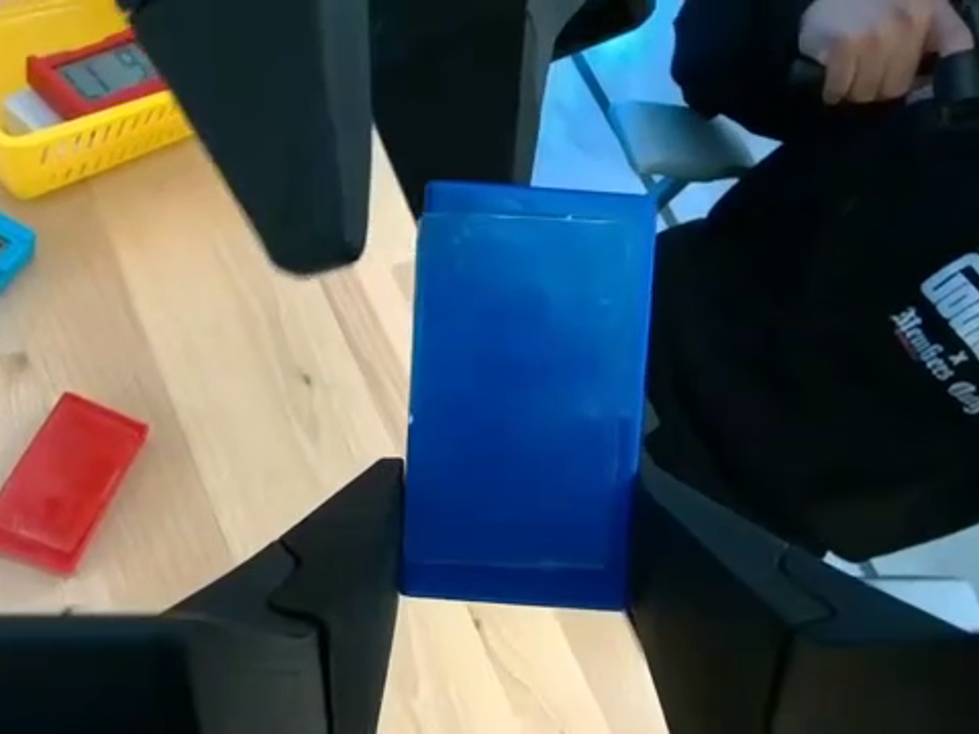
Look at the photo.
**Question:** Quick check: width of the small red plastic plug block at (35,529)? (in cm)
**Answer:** About 3.4 cm.

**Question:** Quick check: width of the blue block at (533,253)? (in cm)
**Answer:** About 3.4 cm.

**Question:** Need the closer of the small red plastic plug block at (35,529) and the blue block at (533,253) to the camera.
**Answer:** The blue block.

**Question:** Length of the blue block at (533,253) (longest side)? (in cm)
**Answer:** About 6.0 cm.

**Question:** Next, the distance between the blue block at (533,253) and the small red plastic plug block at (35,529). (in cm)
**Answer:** About 22.1 cm.

